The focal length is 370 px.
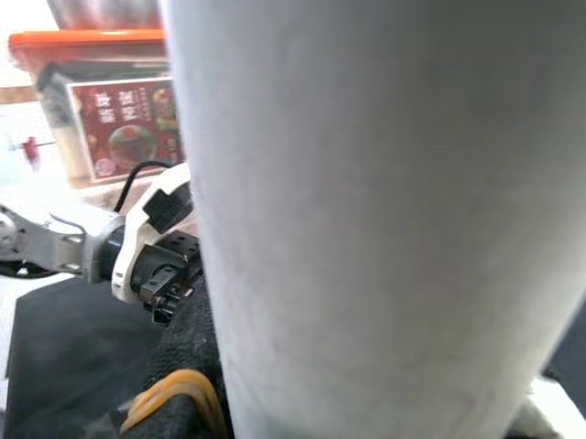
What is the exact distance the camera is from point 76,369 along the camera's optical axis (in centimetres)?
26.9

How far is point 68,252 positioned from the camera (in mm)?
264

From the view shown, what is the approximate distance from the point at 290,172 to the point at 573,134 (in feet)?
0.106

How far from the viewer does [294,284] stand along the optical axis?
2.02 inches

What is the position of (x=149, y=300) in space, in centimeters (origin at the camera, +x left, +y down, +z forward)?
(8.9, 5.1, 22.9)

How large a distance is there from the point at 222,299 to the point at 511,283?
0.043m

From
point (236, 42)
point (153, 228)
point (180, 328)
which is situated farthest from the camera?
point (153, 228)

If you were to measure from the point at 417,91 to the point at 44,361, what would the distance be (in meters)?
0.337

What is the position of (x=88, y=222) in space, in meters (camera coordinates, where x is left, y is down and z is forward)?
(0.146, 0.003, 0.263)

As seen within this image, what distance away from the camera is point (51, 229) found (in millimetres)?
260

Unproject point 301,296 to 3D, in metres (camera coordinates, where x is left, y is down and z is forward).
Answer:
(-0.001, 0.011, 0.052)

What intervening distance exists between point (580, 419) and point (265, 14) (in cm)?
7.6

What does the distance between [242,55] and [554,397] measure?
73 mm

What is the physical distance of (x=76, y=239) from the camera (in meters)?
0.262

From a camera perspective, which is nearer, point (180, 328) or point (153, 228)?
point (180, 328)

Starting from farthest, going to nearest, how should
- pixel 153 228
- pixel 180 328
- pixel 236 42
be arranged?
pixel 153 228 > pixel 180 328 > pixel 236 42

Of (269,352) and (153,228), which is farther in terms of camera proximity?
(153,228)

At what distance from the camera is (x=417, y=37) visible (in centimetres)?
3.7

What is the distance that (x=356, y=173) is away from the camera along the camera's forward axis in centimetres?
4.4

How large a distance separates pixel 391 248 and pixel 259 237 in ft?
0.057

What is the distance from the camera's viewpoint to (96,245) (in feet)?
0.839

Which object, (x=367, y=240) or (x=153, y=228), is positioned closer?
(x=367, y=240)

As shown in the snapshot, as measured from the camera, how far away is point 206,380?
63mm
